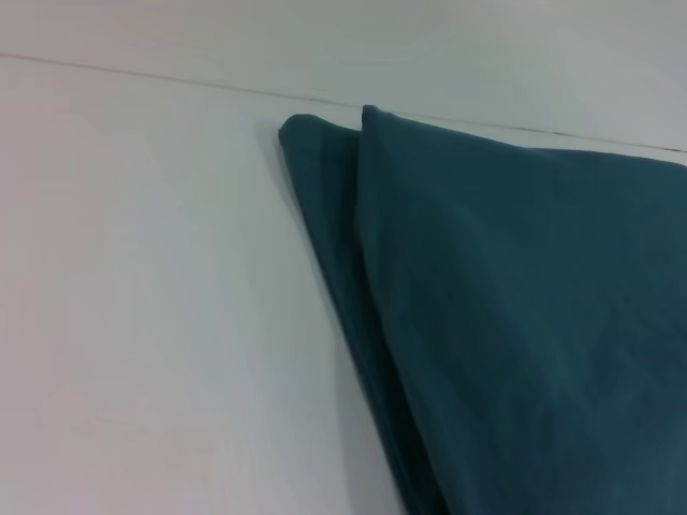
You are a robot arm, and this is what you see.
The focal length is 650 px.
Q1. Find the distance between the spot at 554,230 and the camera. [centimetres] Tell me briefly.
A1. Somewhere near 33.6 centimeters.

Q2. What's the depth of the spot at 378,87 in this frame (centimetres)? Tell me briefly.
A2. Close to 38.5 centimeters.

Q3. What's the camera's distance to the spot at 88,259 (centimetres)? Tell me briefly.
A3. Close to 23.4 centimeters.

Q4. Calculate the distance from the spot at 417,498 to the spot at 62,45. [centimetres] Tell me briefly.
A4. About 25.2 centimeters.

Q5. Taking depth into account, what's the distance between the spot at 674,179 and the spot at 554,230 (centimetres)? Tell me briefly.
A5. Roughly 14.8 centimeters in a straight line.

